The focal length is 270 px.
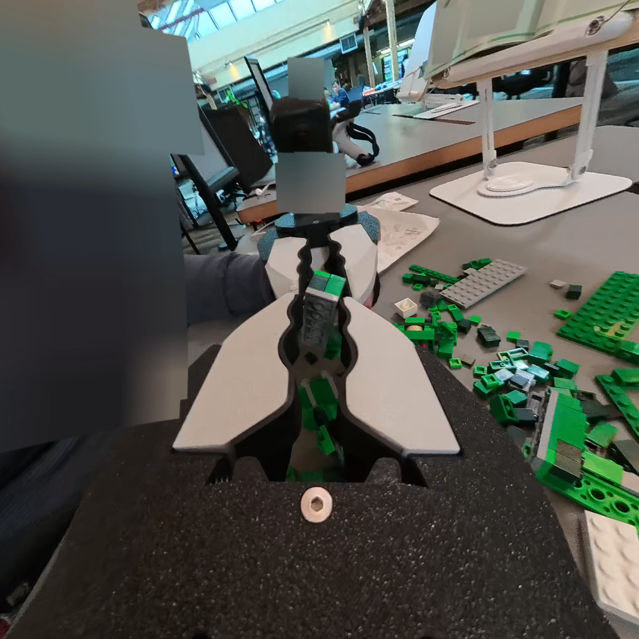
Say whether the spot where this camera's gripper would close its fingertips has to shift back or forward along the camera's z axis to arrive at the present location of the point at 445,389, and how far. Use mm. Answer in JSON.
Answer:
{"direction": "back", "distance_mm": 66}

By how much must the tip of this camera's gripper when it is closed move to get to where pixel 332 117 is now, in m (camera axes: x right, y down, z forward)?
(0.028, -0.430, 0.442)

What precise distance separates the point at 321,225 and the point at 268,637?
21.7 cm

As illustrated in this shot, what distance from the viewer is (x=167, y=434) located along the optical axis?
6.5 centimetres

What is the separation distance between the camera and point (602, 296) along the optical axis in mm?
217

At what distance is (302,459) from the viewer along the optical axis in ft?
0.62

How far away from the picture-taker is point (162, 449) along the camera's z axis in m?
0.06

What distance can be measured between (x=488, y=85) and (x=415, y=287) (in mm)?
353

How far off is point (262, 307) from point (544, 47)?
1.349 feet

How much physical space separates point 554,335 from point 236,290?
321mm

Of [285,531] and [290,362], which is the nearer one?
[285,531]

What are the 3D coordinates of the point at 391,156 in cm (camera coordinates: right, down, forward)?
(16.7, -37.9, 62.3)

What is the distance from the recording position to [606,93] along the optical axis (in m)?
2.28

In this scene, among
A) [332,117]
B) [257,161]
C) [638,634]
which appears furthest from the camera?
[257,161]

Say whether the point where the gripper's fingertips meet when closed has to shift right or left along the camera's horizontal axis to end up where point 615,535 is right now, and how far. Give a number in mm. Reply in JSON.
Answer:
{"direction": "right", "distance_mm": 126}

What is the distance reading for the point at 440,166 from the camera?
0.58 meters

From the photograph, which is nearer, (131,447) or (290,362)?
(131,447)

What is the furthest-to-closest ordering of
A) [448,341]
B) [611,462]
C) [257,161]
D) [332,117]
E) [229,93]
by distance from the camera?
[229,93]
[257,161]
[332,117]
[448,341]
[611,462]

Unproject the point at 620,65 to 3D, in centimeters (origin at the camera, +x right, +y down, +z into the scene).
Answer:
(310.3, -262.6, 276.6)

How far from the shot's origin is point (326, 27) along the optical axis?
4.87 metres

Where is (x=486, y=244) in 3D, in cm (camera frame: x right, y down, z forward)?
(20.2, -9.0, 32.5)

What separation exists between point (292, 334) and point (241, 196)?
4751 millimetres

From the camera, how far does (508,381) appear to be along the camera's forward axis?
18.3 centimetres

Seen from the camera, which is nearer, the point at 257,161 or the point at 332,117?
the point at 332,117

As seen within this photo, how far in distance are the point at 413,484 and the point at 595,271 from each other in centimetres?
30.2

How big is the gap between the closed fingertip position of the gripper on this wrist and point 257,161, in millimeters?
1101

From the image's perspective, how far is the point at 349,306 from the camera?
0.12m
